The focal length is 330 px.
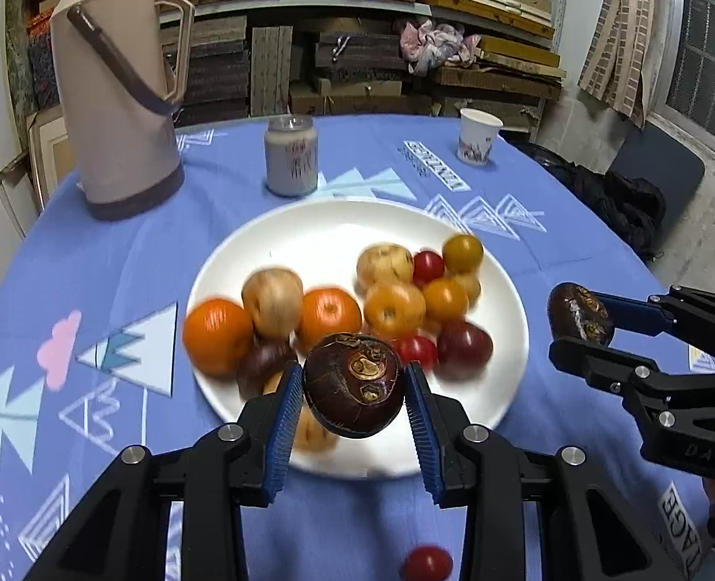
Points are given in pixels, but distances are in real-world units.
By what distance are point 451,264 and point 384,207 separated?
0.094 m

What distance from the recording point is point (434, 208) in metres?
0.398

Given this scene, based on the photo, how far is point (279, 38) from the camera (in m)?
1.003

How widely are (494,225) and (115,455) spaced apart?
449 millimetres

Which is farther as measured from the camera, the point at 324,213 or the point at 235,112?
the point at 235,112

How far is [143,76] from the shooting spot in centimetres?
26.6

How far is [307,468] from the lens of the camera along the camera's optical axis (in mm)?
155

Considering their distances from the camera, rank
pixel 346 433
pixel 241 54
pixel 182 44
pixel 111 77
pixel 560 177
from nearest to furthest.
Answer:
pixel 346 433
pixel 111 77
pixel 182 44
pixel 241 54
pixel 560 177

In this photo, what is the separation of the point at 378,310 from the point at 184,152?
46.1 centimetres

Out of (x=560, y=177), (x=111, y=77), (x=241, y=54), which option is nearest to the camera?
(x=111, y=77)

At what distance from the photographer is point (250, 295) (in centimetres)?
19.5

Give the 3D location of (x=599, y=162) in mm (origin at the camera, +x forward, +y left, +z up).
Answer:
(1240, -1192, 623)

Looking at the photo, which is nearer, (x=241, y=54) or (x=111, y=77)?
(x=111, y=77)

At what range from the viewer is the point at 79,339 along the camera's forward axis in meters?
0.224

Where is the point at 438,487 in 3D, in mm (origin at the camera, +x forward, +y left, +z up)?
(68, -19, -47)

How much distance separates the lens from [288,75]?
44.55 inches

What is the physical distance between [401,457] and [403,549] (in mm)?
61

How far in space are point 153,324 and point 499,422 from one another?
0.288m

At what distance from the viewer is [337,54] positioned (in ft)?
3.576

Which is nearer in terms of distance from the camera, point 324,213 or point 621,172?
point 324,213

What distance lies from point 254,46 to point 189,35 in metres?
0.978

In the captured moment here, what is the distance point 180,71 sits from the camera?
317 mm

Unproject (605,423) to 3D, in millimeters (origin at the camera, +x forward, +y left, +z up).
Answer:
(206, -207, -112)
